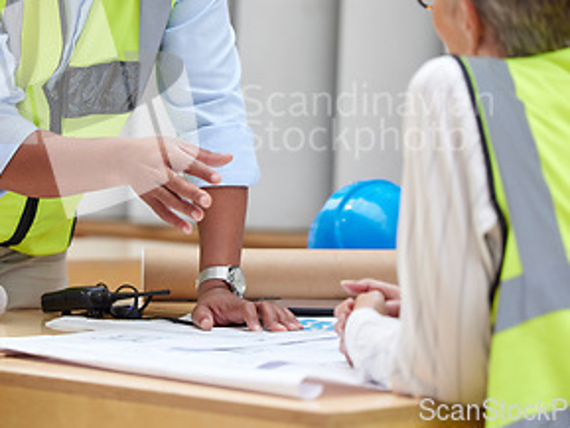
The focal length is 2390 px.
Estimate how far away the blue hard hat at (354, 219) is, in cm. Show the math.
Edge pixels: (309, 228), (397, 228)
Actual span ≈ 10.2 cm
Span in the image = 397 − 309 = 88 px
Distance from the camera = focal length × actual span / span in the image = 2390 × 10.2 / 88 = 277.0 cm
